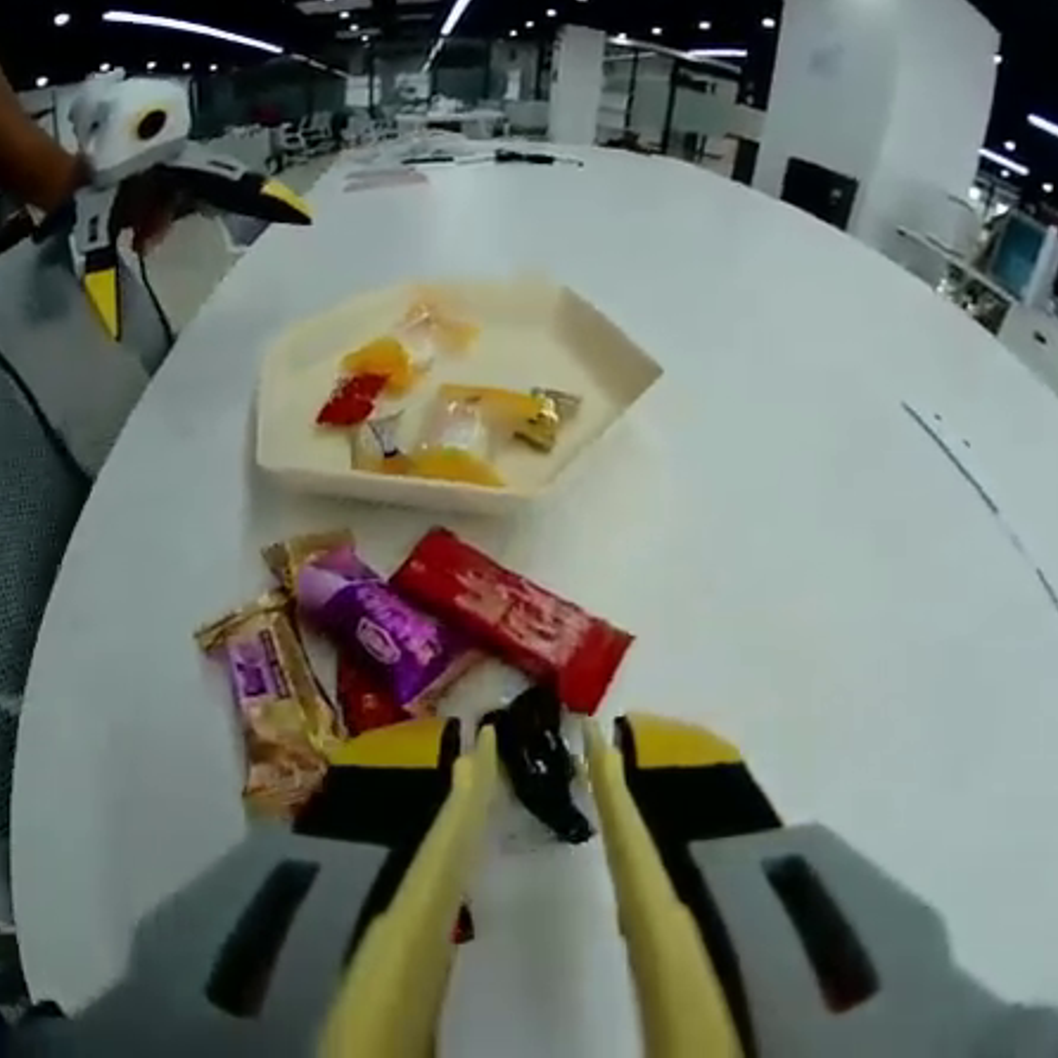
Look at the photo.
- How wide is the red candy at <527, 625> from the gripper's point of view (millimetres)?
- Around 27 millimetres
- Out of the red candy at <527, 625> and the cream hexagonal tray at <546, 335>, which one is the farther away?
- The cream hexagonal tray
